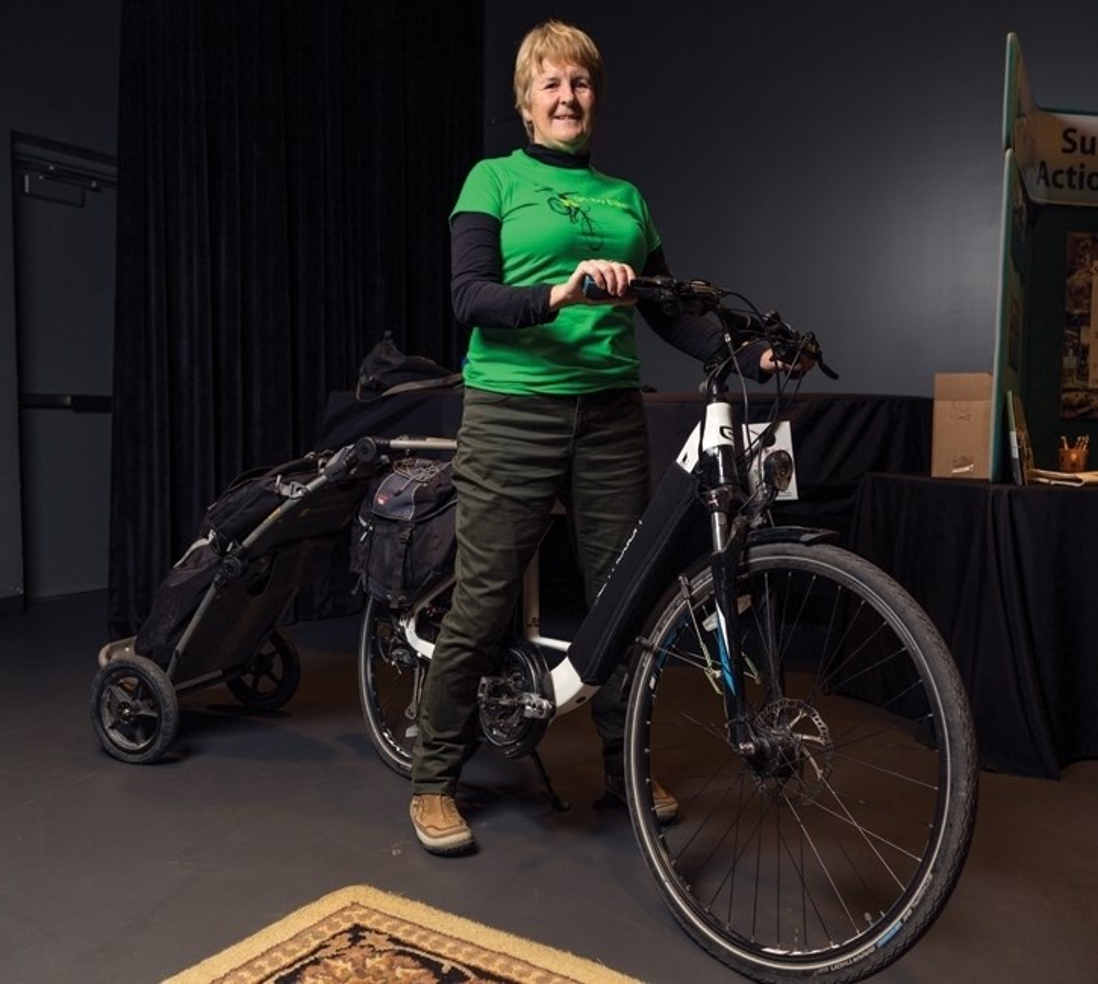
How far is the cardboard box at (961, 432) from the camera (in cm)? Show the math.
Opposite edges: (963, 373), (960, 478)
True size ≈ 27.9 cm
Size in pixels = √((963 - 960)² + (478 - 373)²) = 105 px
Focal length ≈ 990 px
Depth = focal length · true size / size in pixels = 990 · 27.9 / 105 = 263.1 cm
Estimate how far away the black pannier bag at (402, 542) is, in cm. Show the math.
Opposite edges: (403, 460), (402, 607)
True size ≈ 29.7 cm
Size in pixels = √((403 - 402)² + (607 - 460)²) = 147 px
Depth = focal length · true size / size in pixels = 990 · 29.7 / 147 = 200.0 cm
